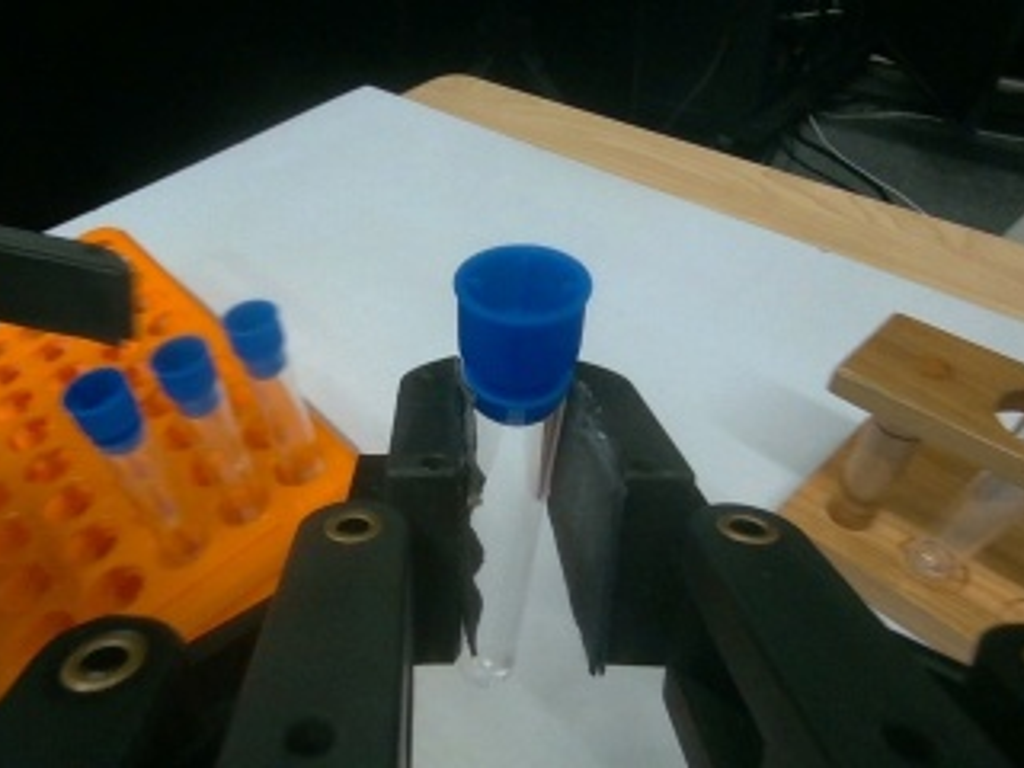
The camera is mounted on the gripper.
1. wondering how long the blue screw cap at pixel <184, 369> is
2.2 cm
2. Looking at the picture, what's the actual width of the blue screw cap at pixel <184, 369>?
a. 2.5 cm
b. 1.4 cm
b.
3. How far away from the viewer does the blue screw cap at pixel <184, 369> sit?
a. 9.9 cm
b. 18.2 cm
b.
